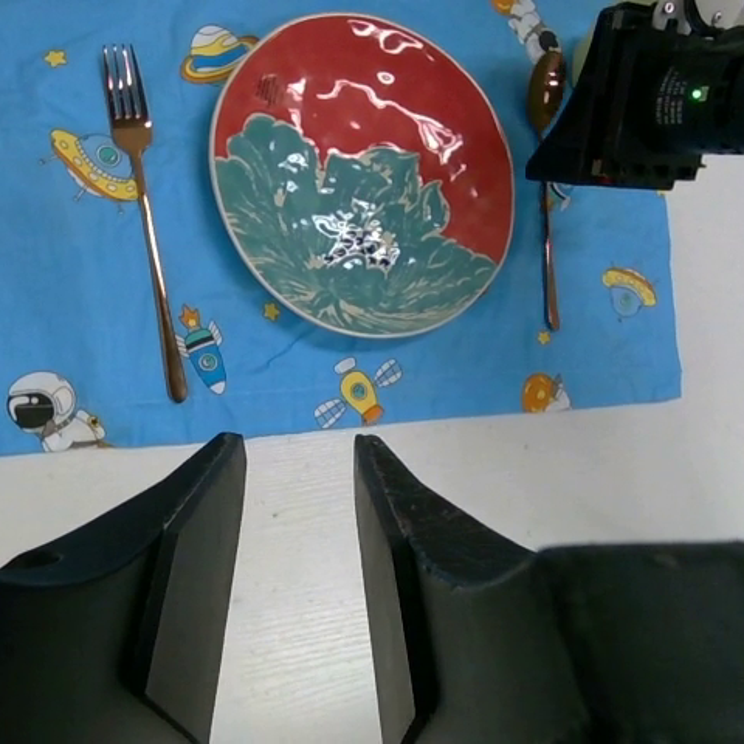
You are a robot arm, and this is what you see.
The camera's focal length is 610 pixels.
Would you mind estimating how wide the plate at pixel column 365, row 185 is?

around 21.6 centimeters

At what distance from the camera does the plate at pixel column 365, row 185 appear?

around 40.8 centimeters

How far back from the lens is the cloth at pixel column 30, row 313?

around 34.4 centimeters

